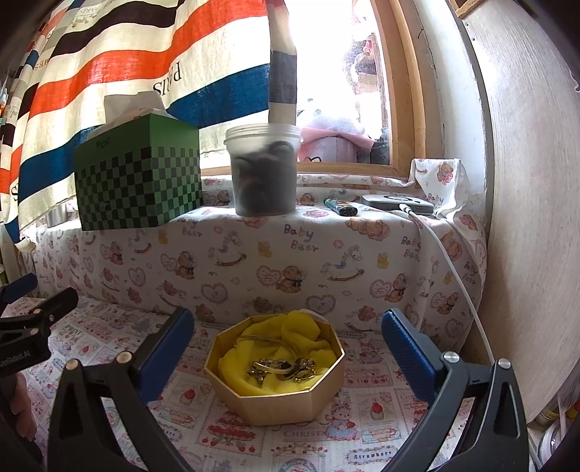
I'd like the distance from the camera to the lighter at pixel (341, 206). 247 millimeters.
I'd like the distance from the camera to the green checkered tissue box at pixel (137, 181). 204 millimeters.
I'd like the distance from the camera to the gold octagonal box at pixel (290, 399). 129 millimeters.
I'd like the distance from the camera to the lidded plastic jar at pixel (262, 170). 236 millimeters.
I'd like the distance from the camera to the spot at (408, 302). 246 millimeters.
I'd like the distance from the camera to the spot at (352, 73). 349 millimeters.
